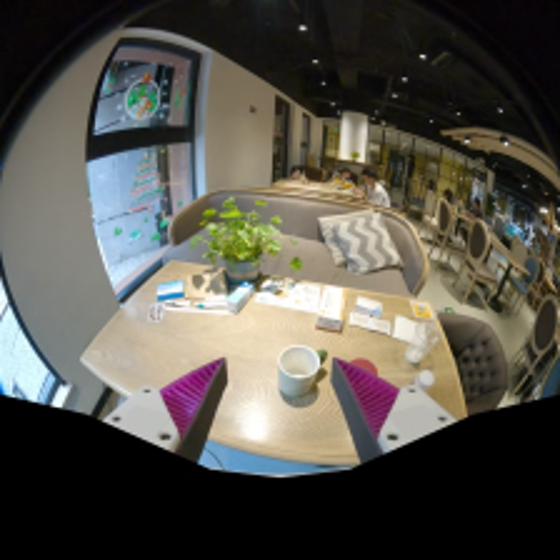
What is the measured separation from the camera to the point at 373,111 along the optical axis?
3.441 metres

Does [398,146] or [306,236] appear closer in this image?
[306,236]

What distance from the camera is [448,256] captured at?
274.7cm

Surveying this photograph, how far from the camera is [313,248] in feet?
4.996

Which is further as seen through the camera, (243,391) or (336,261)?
(336,261)

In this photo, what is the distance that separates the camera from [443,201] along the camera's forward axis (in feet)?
7.128

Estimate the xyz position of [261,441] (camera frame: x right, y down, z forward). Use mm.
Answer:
(-39, 332, 355)

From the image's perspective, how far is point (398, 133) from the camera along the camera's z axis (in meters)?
4.232

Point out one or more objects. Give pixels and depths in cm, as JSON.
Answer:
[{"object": "patterned cushion", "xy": [363, 241], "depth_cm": 133.6}, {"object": "white mug", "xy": [301, 368], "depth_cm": 48.0}, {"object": "potted green plant", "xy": [243, 238], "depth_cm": 66.9}, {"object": "light wooden table", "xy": [251, 338], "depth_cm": 59.6}]

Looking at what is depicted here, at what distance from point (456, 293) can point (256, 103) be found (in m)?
3.543

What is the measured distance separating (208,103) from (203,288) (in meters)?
1.819

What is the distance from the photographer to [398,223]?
139.3cm

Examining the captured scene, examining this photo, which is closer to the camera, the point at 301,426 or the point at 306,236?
the point at 301,426

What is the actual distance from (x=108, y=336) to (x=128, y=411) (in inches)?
26.91

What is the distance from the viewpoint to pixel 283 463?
83.6cm

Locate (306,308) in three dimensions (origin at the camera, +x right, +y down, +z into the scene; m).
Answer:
(0.085, 0.097, 0.713)

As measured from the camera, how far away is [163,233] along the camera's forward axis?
160.7 cm

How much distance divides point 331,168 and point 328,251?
11.498 feet
